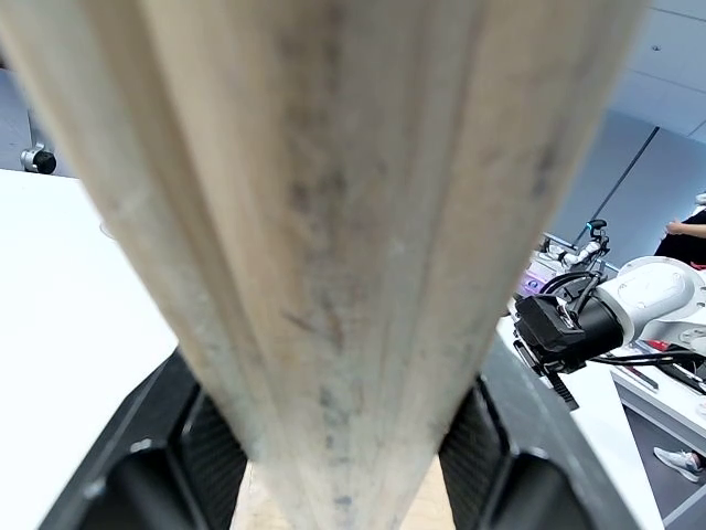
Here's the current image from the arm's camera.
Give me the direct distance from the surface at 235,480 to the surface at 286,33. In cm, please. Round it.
Around 8 cm, point to point.
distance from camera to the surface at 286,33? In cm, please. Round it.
The camera is 3 cm from the surface at 286,33.
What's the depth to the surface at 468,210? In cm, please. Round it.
4 cm.
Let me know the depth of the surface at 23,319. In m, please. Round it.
Looks like 0.22 m.
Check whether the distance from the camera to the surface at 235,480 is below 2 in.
no
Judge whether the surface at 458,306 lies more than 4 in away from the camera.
no
